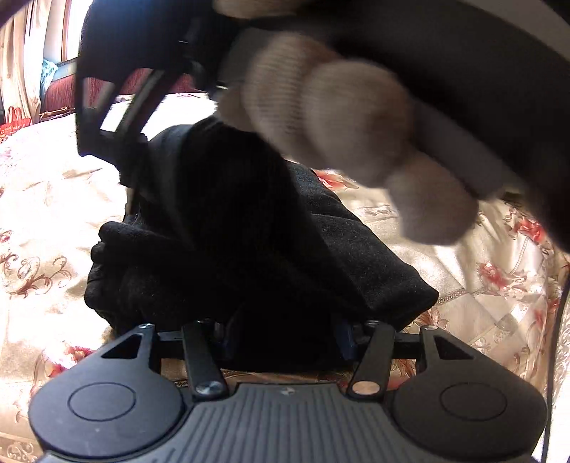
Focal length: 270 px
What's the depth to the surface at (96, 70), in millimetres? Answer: 62 millimeters
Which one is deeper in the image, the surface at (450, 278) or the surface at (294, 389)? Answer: The surface at (450, 278)
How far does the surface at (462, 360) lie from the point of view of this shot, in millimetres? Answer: 62 millimeters
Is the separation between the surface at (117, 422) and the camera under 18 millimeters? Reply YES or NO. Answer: NO
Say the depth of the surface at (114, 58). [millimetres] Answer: 61 millimeters
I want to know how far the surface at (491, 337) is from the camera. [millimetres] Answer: 171 millimeters
